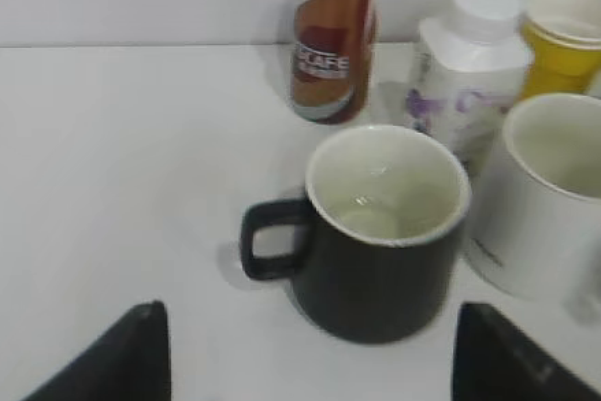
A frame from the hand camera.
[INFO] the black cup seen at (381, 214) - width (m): 0.09
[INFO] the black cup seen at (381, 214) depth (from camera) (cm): 40
